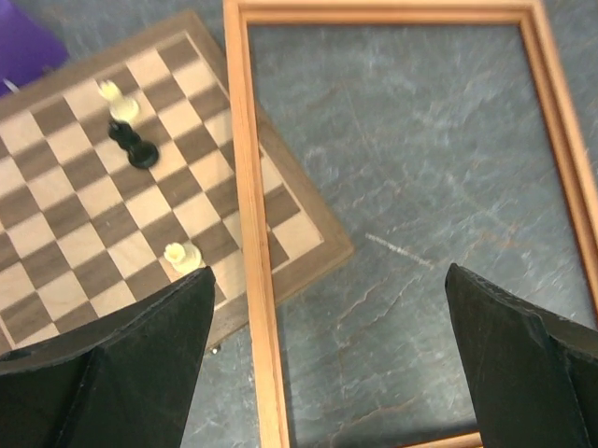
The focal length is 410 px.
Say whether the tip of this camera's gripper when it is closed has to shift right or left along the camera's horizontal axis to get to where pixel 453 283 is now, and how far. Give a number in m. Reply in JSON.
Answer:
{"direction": "right", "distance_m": 0.043}

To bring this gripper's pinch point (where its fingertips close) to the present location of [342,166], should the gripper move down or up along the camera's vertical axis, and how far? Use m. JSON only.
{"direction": "up", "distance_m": 0.074}

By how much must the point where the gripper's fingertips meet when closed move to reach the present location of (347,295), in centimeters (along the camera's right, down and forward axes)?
(3.2, 4.5, 21.3)

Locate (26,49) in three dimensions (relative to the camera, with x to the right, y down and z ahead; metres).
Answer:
(-0.244, -0.157, 0.387)

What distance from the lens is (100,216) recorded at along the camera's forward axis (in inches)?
13.99

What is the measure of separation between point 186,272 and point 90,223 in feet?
0.304

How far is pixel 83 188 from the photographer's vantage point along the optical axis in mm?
361

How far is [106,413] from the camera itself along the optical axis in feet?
0.260

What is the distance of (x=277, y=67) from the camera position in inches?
16.33

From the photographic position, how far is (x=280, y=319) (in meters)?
0.358

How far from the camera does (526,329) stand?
0.284 ft

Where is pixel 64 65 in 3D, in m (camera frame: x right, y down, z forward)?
(-0.228, -0.155, 0.416)

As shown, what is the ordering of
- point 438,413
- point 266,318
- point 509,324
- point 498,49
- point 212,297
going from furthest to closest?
point 498,49, point 438,413, point 266,318, point 212,297, point 509,324

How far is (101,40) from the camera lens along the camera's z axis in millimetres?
423

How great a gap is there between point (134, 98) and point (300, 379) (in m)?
0.290

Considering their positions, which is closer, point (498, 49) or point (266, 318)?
point (266, 318)

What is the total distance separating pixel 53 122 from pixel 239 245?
0.649 ft

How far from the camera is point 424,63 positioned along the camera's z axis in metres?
0.414

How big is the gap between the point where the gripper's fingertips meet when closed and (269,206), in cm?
21.2

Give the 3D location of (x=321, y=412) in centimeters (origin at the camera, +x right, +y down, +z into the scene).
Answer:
(2.0, 15.9, 34.0)

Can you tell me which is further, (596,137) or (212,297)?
(596,137)

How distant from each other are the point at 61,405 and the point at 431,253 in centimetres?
34.2

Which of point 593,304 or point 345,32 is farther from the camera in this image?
point 345,32

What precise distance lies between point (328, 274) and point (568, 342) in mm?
291

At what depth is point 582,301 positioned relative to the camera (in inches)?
13.98

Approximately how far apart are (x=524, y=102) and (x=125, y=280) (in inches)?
16.49

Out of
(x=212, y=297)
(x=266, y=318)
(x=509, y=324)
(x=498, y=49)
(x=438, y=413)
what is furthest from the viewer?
(x=498, y=49)
